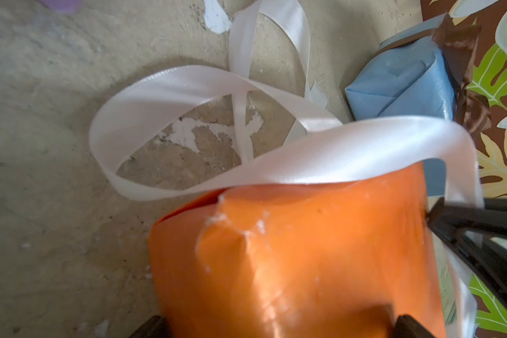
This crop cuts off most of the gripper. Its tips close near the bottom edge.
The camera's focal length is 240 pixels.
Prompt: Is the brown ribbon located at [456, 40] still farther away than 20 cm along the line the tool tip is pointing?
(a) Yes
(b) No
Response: b

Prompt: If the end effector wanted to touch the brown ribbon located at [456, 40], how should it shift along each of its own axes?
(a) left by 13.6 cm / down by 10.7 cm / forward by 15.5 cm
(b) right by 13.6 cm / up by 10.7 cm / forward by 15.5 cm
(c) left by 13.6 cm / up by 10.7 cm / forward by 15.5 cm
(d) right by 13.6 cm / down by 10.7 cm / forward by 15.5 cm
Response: b

